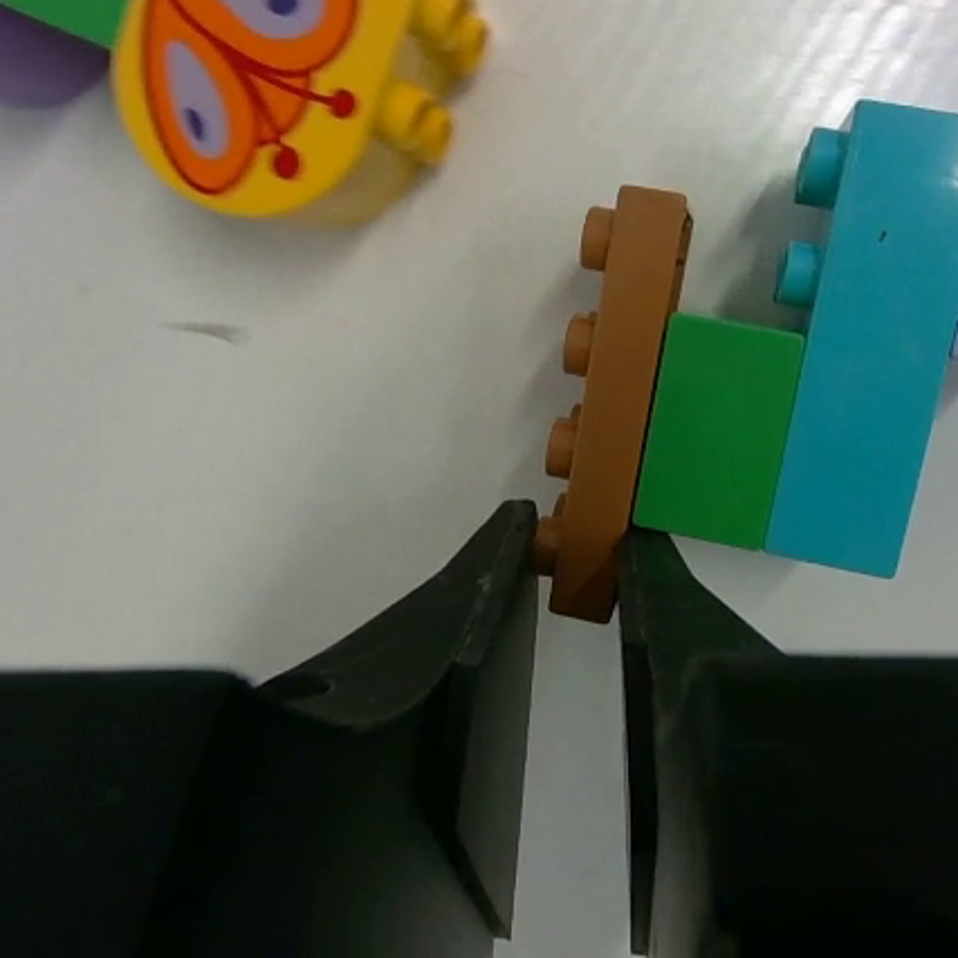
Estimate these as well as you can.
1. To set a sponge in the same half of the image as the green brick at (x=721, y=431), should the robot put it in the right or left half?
Right.
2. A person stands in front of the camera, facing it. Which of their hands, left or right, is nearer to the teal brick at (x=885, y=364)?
Left.
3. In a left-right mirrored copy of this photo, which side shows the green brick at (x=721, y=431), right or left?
Left.
